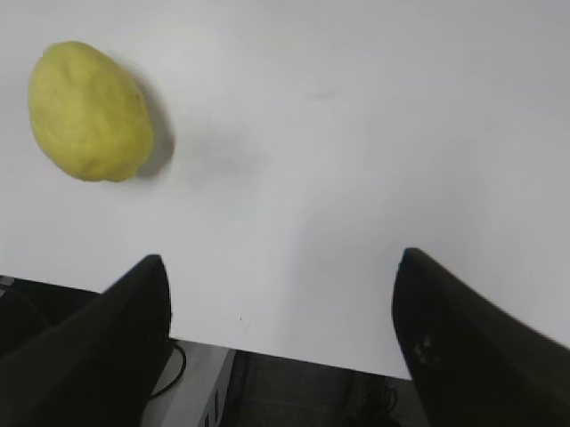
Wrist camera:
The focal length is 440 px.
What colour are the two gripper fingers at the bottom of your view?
The gripper fingers are black.
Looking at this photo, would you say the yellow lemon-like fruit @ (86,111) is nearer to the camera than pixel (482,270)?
Yep
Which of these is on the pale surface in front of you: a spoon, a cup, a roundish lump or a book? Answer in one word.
Lump
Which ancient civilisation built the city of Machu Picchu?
Machu Picchu was built by the Inca.
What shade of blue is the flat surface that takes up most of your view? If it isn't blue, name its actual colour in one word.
White
